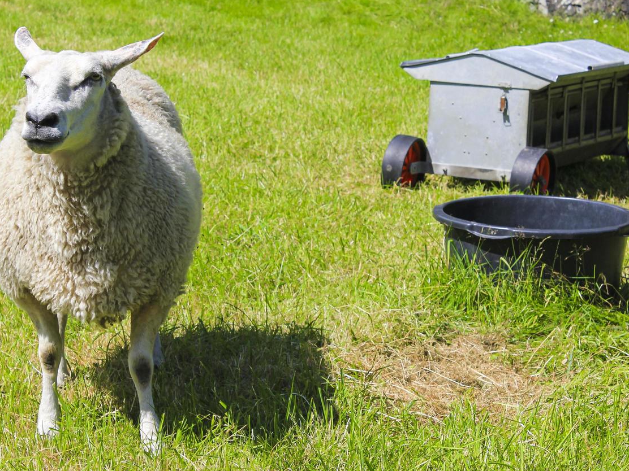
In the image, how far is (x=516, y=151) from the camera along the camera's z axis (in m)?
6.06

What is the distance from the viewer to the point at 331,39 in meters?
12.3

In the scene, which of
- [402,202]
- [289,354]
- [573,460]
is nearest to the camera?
[573,460]

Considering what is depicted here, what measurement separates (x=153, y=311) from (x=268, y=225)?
2.01 meters

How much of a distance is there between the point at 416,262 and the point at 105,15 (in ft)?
31.0

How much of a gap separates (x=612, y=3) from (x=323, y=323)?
11.9 meters

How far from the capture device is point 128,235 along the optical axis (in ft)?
9.76

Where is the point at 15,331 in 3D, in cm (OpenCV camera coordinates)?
(-134, 43, 380)

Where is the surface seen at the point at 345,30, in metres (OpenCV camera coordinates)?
(0.47, -3.14, 13.00)

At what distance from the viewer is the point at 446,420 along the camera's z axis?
306cm

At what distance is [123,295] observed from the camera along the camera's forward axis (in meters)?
2.97

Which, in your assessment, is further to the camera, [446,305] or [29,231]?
[446,305]

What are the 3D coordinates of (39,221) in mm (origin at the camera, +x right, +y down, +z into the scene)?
(-955, -48, 2939)

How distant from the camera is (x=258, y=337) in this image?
3757mm

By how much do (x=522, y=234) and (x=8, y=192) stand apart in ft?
6.87

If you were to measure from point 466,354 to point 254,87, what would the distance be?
6.03 m

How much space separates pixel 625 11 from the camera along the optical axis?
13.8 m

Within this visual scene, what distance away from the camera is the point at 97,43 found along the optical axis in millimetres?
10655

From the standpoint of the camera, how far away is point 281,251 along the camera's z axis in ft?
15.3

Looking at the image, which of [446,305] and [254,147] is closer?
[446,305]

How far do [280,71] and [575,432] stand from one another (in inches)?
309

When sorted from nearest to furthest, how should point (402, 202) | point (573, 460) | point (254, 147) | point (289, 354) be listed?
1. point (573, 460)
2. point (289, 354)
3. point (402, 202)
4. point (254, 147)
